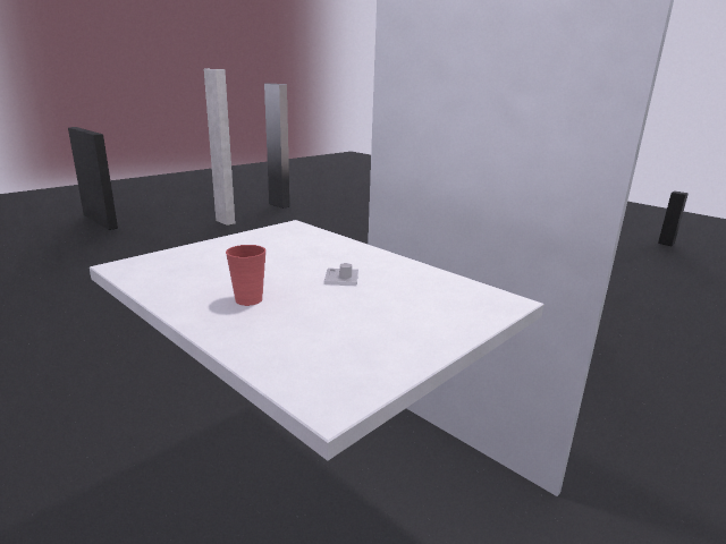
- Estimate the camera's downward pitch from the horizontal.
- 22 deg
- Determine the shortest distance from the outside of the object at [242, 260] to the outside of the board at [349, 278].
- 128 millimeters
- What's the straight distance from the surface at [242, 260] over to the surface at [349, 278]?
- 237 millimeters
